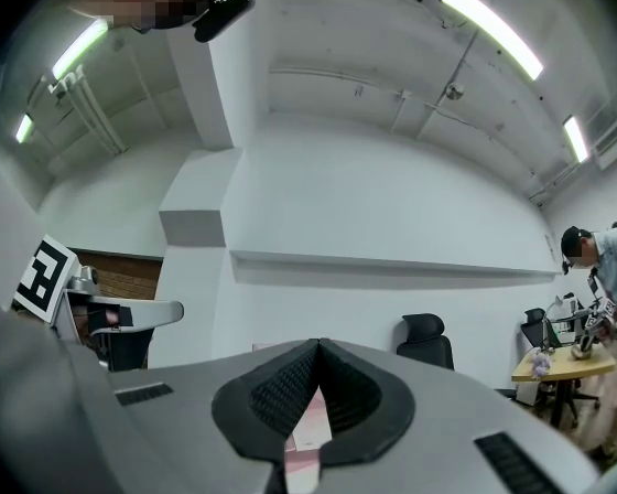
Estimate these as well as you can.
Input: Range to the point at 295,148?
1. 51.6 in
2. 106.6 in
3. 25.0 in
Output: 1
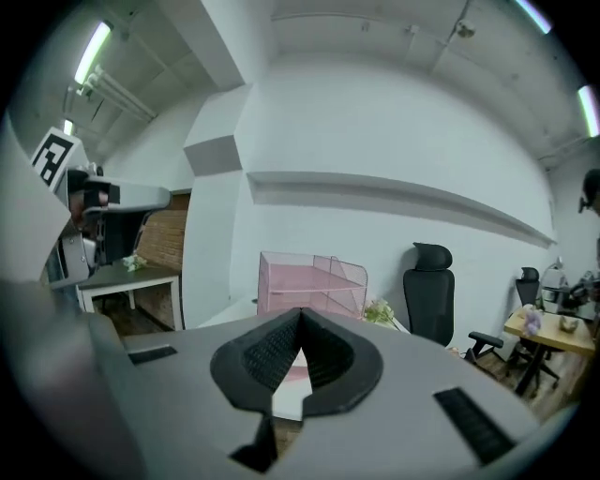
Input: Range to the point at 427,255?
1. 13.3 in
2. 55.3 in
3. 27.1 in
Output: 3
